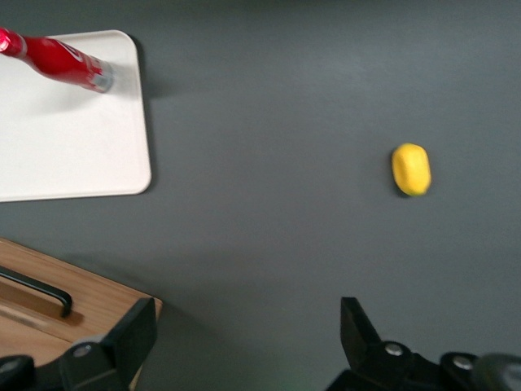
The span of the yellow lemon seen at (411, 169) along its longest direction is 82 millimetres.
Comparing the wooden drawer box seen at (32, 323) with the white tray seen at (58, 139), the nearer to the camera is the wooden drawer box.
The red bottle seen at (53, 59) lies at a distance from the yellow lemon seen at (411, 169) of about 520 millimetres.
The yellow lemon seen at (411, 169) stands 46 millimetres high.
